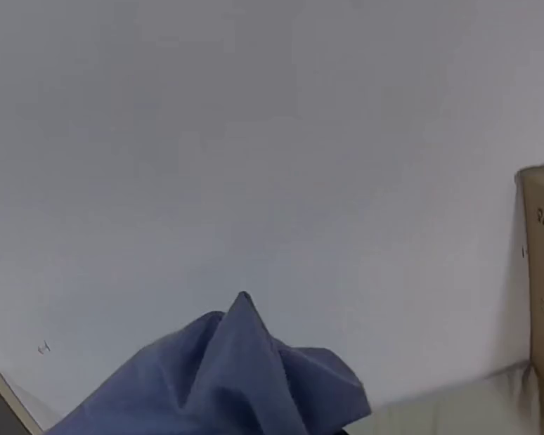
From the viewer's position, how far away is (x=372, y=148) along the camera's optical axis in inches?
28.87

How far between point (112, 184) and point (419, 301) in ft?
2.317

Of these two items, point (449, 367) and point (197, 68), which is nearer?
point (197, 68)

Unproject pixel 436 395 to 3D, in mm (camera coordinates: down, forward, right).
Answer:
(432, 860, 407)

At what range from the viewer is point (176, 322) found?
888 millimetres

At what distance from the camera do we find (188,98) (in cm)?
73.6

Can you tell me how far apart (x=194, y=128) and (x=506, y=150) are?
2.018 ft

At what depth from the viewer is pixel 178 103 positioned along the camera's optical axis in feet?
2.429

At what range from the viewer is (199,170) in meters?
0.777

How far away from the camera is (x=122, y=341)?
923 mm

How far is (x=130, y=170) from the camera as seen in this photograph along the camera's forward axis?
0.789 meters

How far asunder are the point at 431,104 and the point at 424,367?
0.602m

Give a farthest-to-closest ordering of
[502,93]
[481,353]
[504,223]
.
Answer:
[481,353] → [504,223] → [502,93]

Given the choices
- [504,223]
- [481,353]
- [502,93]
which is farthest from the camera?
[481,353]

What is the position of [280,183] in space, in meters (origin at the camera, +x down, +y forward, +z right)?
(-0.067, 0.770, 0.017)

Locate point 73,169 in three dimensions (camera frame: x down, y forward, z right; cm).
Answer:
(-11.2, 80.1, -42.9)

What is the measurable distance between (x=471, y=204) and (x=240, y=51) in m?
0.537

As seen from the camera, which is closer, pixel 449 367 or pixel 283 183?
pixel 283 183

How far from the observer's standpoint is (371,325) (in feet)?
2.771

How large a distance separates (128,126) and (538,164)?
0.836 m

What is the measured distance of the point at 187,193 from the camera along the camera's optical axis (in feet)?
2.605

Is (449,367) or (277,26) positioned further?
(449,367)

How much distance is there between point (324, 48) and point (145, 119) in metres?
0.365
